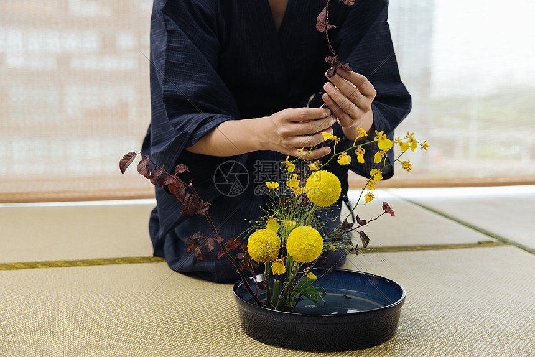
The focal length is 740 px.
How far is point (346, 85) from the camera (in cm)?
137.0
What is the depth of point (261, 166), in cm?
183.7
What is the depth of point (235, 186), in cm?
175.5
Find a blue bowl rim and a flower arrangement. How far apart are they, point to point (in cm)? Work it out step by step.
Blue bowl rim: at (330, 315), depth ≈ 123.6 cm
Flower arrangement: at (286, 221), depth ≈ 126.3 cm
Offset in the image plane ≈ 17.3 cm
Depth offset = 126.3 − 123.6 = 2.7 cm
Distance = √(offset in the image plane² + depth offset²) = √(17.3² + 2.7²) = 17.5 cm
